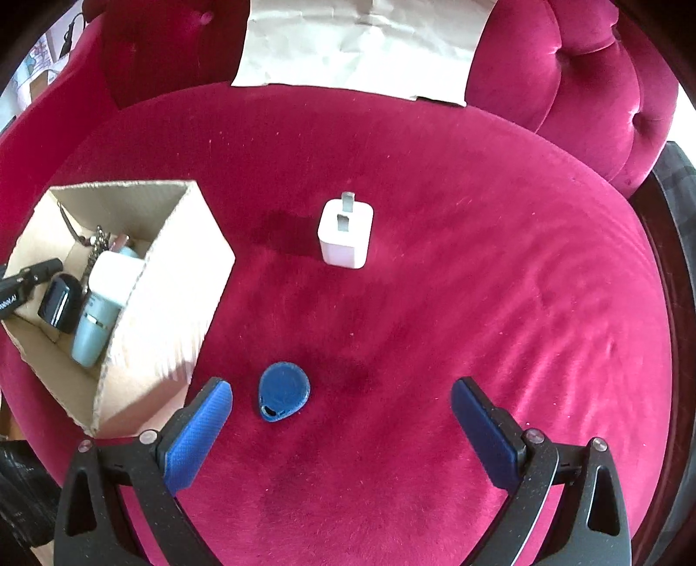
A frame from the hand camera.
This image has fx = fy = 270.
Prompt: If a zoomed-in crop is centered on the small white plug at pixel (346, 220) and I want it on the pink velvet seat at pixel (511, 270) instead, which way do I slide the crop, left or right?
Response: right

Prompt: Which direction word would guide someone correctly about where the pink velvet seat at pixel (511, 270) is relative to the small white plug at pixel (346, 220), left or right?
Response: right

